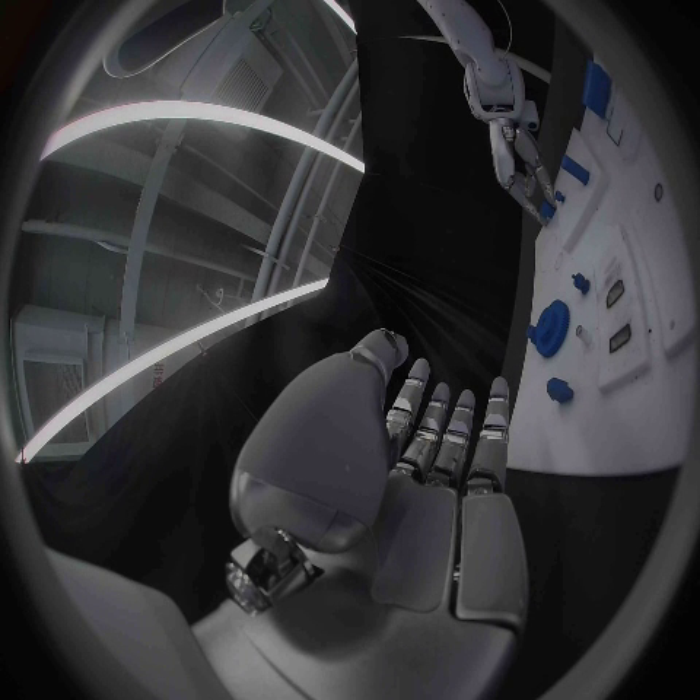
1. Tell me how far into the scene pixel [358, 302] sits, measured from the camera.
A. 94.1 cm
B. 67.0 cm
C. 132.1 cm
C
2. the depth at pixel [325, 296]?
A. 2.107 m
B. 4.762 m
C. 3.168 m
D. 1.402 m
D
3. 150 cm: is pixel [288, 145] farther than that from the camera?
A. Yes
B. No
A
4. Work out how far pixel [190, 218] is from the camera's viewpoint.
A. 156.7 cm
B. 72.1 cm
A
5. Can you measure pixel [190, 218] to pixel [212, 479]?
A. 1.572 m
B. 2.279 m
B
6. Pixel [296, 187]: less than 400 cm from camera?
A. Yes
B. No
A
